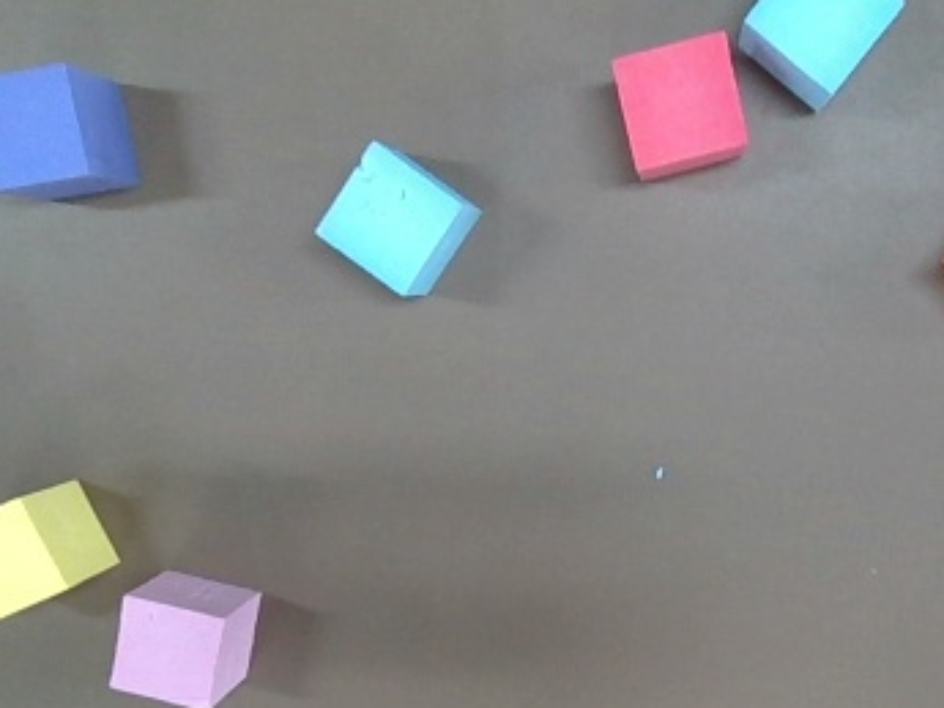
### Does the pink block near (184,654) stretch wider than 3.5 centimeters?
Yes

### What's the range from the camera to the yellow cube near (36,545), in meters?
0.612 meters

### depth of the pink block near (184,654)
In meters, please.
0.625 meters

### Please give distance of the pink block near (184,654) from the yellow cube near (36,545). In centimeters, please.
10.5 centimeters

